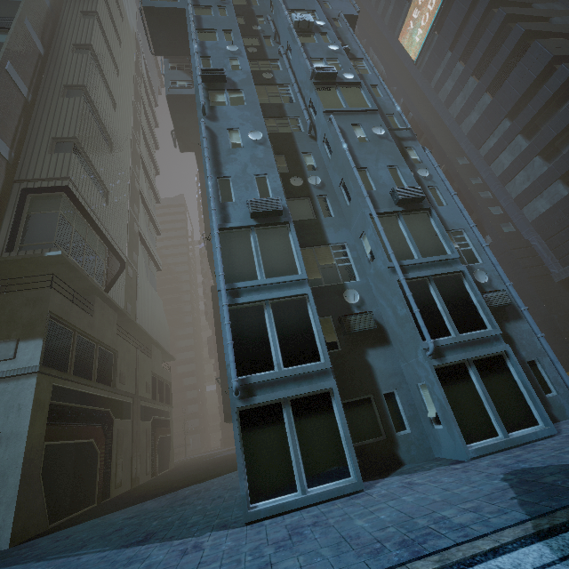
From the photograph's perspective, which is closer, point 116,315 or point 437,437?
point 437,437

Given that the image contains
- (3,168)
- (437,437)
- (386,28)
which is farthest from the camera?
(386,28)

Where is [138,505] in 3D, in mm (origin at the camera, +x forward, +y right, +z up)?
(12547, -6450, -9743)

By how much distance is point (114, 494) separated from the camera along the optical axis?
57.4 ft

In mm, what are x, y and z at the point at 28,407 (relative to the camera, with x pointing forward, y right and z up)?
(11805, -10606, -5109)

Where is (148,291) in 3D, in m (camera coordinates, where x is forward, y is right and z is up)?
(30.75, -14.75, -0.72)

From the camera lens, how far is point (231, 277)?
9617 mm

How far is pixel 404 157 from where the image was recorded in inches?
612

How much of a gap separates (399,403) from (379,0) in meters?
57.3

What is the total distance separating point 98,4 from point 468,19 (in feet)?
122

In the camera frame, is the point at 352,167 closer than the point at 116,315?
Yes

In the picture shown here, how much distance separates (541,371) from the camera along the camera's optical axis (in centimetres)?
1079

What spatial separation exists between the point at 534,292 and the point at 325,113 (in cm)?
2246

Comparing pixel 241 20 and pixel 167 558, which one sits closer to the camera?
pixel 167 558

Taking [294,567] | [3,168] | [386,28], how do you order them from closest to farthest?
[294,567], [3,168], [386,28]

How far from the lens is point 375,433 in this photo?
9266 mm

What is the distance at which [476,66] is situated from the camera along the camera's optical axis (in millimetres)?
28734

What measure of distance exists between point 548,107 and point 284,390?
32.2m

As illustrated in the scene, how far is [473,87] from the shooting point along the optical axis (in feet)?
96.4

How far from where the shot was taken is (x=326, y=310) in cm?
1091

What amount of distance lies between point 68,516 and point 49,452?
344cm

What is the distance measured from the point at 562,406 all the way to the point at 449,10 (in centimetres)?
4159

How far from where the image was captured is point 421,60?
1406 inches
